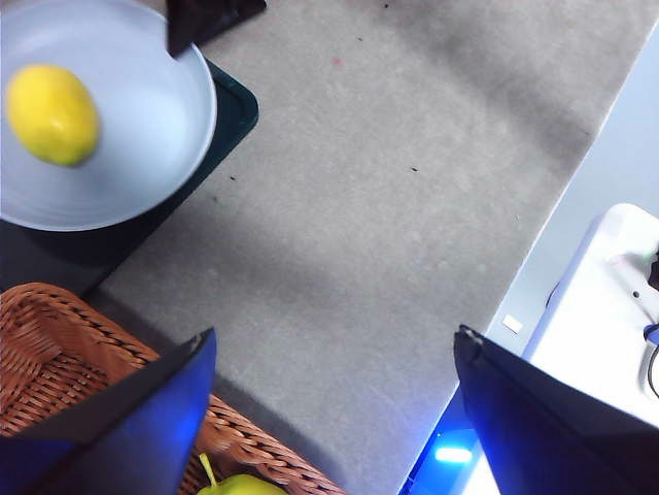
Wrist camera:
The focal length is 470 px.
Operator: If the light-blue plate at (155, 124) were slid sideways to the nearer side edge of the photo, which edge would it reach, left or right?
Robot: left
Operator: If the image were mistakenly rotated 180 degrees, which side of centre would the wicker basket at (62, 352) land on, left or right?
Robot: right
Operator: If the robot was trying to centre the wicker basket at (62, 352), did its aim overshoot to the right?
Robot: yes
